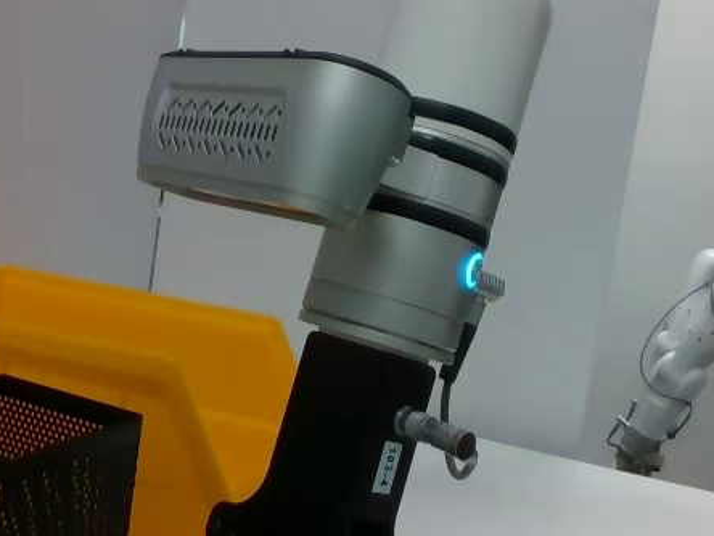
the depth at pixel 544,251 (mm)? Leave out the unit. -> 814
the depth at pixel 13,145 (mm)? Leave out the unit. -> 667
the depth at pixel 671,430 (mm)? Leave out the unit. -> 1948
the depth at pixel 560,268 (mm)? Leave out the unit. -> 813
the depth at pixel 618,169 (mm)? Leave out the unit. -> 796
the depth at pixel 31,139 (mm)? Leave out the unit. -> 684
I'm wondering how far pixel 560,268 is from pixel 31,139. In mm, please. Leave out the unit. -> 426
